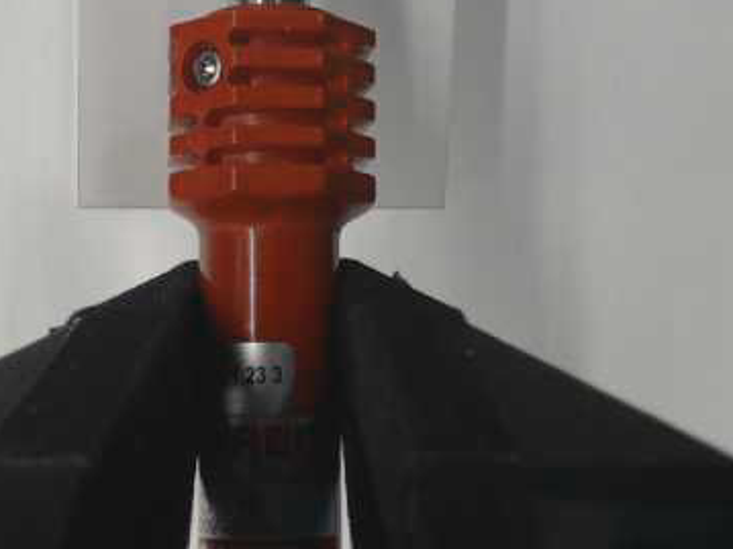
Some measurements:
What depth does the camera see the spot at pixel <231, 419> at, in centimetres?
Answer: ~14.7 centimetres
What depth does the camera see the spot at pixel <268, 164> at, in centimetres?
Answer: ~14.5 centimetres
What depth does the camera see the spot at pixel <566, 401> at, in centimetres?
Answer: ~9.9 centimetres
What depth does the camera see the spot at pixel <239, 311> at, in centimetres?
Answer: ~14.8 centimetres
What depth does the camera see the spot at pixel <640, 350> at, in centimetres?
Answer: ~22.9 centimetres
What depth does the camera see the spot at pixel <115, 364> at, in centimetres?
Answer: ~10.6 centimetres
